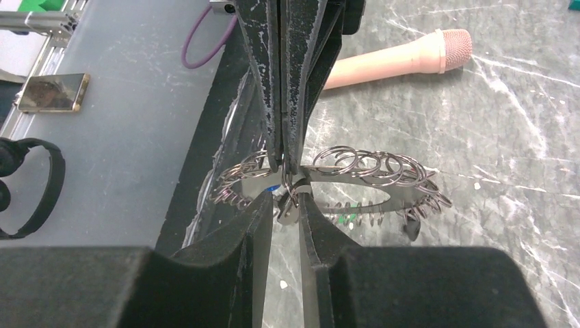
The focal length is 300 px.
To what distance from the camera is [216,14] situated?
0.499m

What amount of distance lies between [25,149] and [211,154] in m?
0.381

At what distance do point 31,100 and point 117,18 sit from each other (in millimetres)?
234

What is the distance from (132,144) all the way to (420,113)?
0.432 meters

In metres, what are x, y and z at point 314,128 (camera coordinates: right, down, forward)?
(0.025, -0.045, 0.393)

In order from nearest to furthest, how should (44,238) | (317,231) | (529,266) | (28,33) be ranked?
(317,231) → (529,266) → (44,238) → (28,33)

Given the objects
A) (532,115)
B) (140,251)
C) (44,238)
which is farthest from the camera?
(44,238)

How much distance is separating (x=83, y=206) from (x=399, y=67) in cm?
51.5

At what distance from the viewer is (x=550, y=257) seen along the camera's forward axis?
284mm

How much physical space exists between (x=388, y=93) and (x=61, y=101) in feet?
1.894

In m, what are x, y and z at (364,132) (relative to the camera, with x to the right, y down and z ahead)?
(0.087, -0.038, 0.372)

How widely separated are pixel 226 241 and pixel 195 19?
20.76 inches

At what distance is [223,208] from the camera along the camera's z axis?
0.399 meters

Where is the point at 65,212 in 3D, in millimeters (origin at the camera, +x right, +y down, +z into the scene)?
(-377, 81, 481)

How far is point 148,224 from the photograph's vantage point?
1.397 feet

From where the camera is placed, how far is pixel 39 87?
1.895 ft

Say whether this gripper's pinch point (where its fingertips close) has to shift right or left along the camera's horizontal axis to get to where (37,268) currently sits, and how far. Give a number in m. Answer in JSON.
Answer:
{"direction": "left", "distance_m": 0.022}

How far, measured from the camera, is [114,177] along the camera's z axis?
470mm

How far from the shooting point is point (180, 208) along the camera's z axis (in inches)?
16.33

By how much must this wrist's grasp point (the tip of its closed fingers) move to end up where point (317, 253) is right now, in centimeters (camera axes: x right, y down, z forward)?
(1.1, 0.4, -7.5)

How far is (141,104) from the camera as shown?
495mm

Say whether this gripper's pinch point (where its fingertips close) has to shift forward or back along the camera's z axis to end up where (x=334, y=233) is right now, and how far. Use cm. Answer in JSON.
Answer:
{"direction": "back", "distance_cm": 5.8}

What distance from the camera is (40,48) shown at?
0.632m

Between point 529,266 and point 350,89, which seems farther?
point 350,89

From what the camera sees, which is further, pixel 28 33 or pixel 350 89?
pixel 28 33

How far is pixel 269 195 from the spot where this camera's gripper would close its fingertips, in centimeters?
1.4

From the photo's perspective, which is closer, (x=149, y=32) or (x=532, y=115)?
(x=532, y=115)
